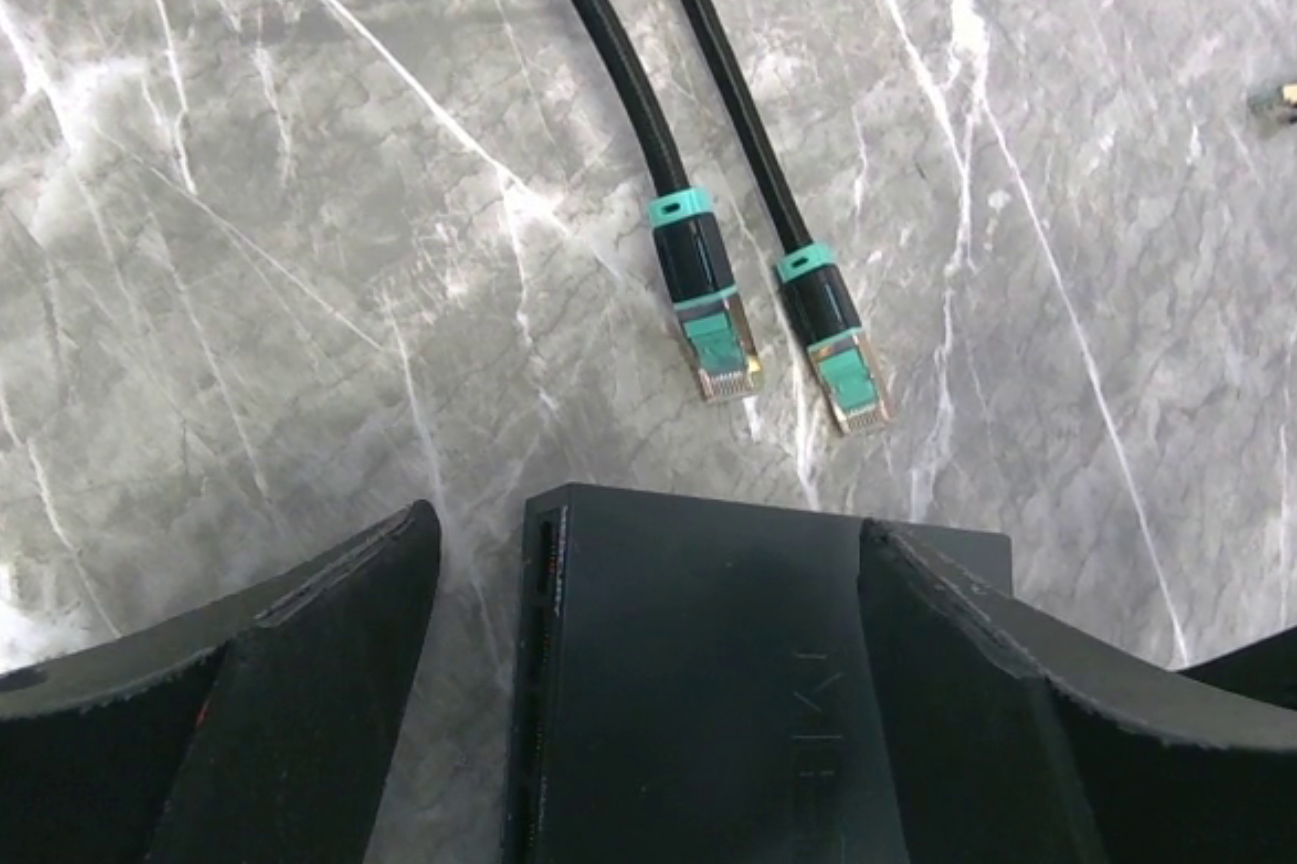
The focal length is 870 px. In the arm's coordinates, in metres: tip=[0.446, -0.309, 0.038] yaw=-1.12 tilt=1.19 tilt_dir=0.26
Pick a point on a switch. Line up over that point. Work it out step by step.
Switch: pixel (725, 736)
Spot straight below the gripper: (643, 534)
Offset right in the picture ≈ 0.014 m
Offset up in the picture ≈ -0.033 m
Picture right, in the arm's axes = (cos(yaw), sin(yaw)) = (cos(-1.12), sin(-1.12)) = (0.436, -0.900)
Picture up, in the arm's axes = (-sin(yaw), cos(yaw)) = (0.900, 0.436)
Move = offset right · picture right + offset up · picture up = 0.014 · (0.436, -0.900) + (-0.033) · (0.900, 0.436) = (-0.024, -0.027) m
Goal = tip + move = (0.446, -0.309) + (-0.024, -0.027) = (0.422, -0.336) m
Length of the move = √((-0.024)² + (-0.027)²) = 0.036 m
Lined up before the move (within 0.02 m)? 0.036 ≥ 0.02, so no
